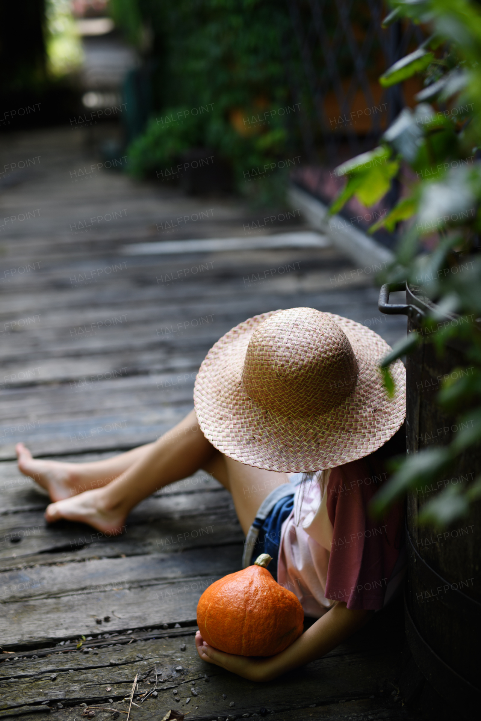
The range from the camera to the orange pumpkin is one hundred fifty-five centimetres.
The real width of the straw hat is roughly thirty-three centimetres.
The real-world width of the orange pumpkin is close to sixteen centimetres.
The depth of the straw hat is one hundred fifty-three centimetres.
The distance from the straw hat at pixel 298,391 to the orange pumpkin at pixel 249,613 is thirty-five centimetres.
